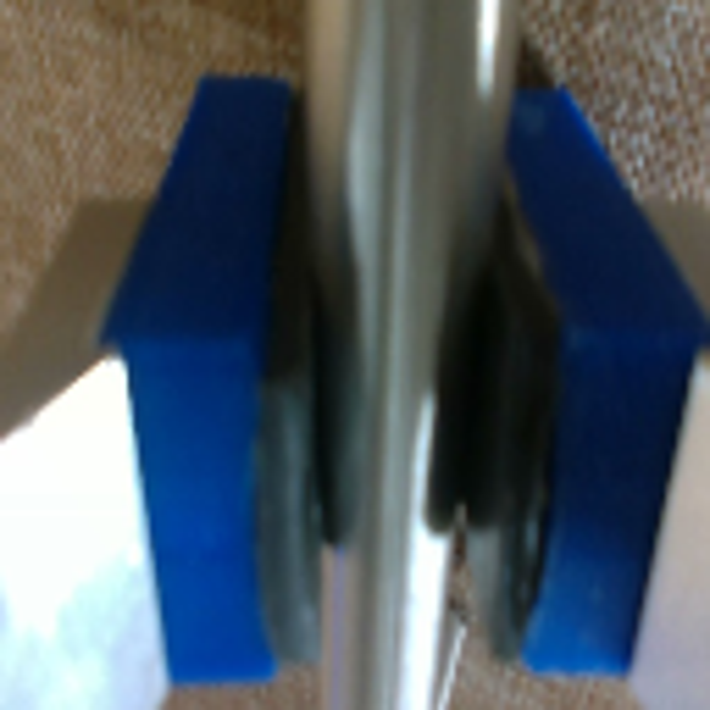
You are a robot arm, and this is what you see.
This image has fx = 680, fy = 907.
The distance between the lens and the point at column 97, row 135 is 361 mm.
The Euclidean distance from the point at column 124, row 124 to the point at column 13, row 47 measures 66 mm.
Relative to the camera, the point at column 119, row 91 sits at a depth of 344 mm.
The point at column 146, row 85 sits 337 mm from the camera.
